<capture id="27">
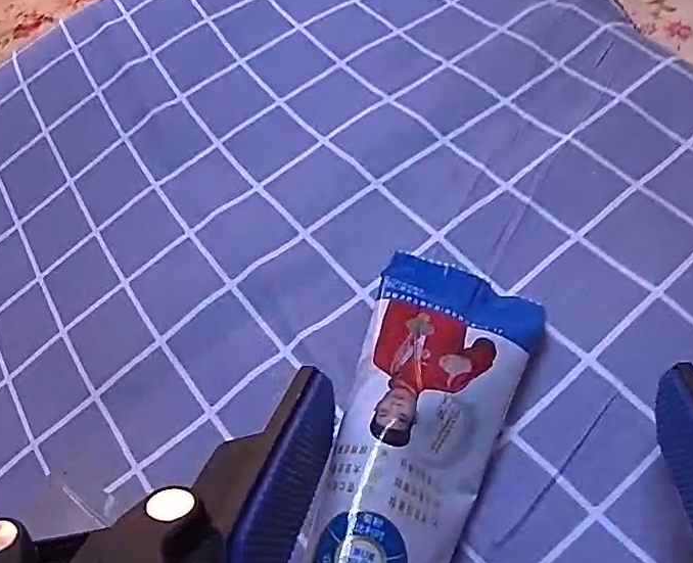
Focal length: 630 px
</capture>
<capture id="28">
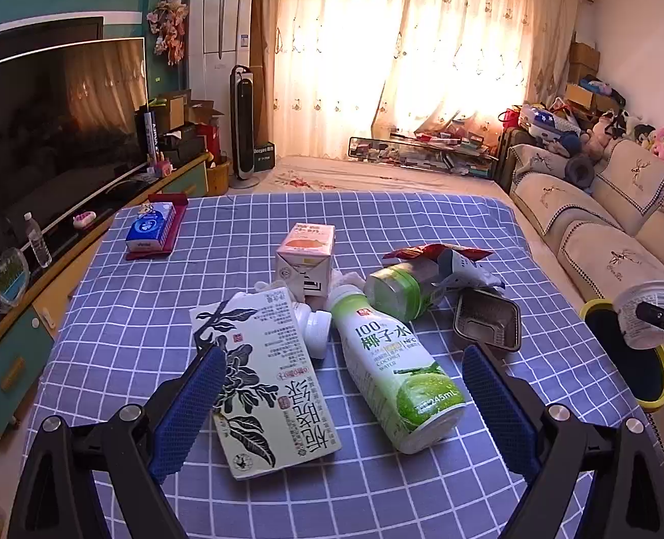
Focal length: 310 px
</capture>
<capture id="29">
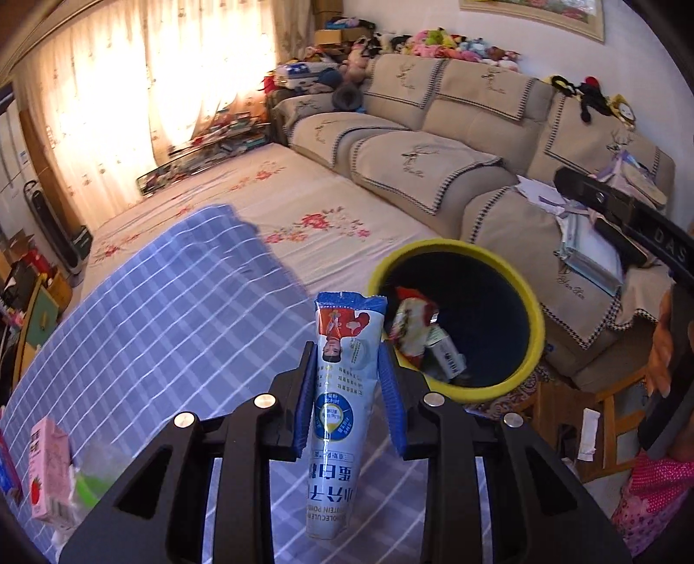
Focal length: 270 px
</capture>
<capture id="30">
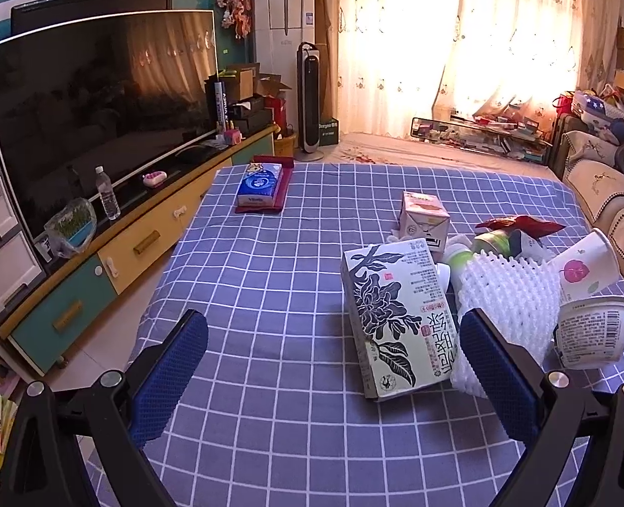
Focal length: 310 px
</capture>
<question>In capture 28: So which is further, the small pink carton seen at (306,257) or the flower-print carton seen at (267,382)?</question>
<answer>Between the small pink carton seen at (306,257) and the flower-print carton seen at (267,382), the object deeper in the scene is the small pink carton.</answer>
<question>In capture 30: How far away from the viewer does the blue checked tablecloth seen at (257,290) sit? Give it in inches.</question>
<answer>The blue checked tablecloth seen at (257,290) lies at roughly 12.3 in from the camera.</answer>
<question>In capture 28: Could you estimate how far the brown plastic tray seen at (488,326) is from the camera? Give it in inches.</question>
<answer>The range from the camera to the brown plastic tray seen at (488,326) is 11.5 in.</answer>
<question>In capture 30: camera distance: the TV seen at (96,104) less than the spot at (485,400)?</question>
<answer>Nope.</answer>
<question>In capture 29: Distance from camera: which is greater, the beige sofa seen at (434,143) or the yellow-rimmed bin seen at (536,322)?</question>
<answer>When the beige sofa seen at (434,143) and the yellow-rimmed bin seen at (536,322) are compared by camera distance, the farther is the beige sofa.</answer>
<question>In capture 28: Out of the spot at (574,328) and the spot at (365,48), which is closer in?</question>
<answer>Of the two, the spot at (574,328) and the spot at (365,48), the one nearest the camera is the spot at (574,328).</answer>
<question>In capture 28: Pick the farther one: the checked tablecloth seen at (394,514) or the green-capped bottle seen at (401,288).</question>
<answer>Of the checked tablecloth seen at (394,514) and the green-capped bottle seen at (401,288), the more remote from the camera is the green-capped bottle.</answer>
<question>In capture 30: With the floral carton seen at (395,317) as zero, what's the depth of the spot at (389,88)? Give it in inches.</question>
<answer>The depth gap between the floral carton seen at (395,317) and the farther spot at (389,88) is 87.7 in.</answer>
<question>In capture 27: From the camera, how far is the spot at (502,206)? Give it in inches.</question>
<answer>The spot at (502,206) lies at roughly 6.7 in from the camera.</answer>
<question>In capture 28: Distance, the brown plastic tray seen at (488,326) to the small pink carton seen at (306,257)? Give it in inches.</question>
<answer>A straight line from the brown plastic tray seen at (488,326) to the small pink carton seen at (306,257) would be 7.8 in long.</answer>
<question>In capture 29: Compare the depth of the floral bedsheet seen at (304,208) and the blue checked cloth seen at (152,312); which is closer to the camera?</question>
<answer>When the floral bedsheet seen at (304,208) and the blue checked cloth seen at (152,312) are compared by distance to the camera, the closer is the blue checked cloth.</answer>
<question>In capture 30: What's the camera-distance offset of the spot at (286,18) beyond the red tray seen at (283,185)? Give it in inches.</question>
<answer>Measured from the camera, the spot at (286,18) sits behind the red tray seen at (283,185) by 58.5 in.</answer>
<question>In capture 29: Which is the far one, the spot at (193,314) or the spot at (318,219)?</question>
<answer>Comparing how far the spot at (193,314) and the spot at (318,219) are from the camera, the farther is the spot at (318,219).</answer>
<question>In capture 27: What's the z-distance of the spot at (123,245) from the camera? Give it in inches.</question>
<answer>From the lens, the spot at (123,245) is about 7.7 in away.</answer>
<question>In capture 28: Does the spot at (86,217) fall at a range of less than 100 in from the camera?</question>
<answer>Yep.</answer>
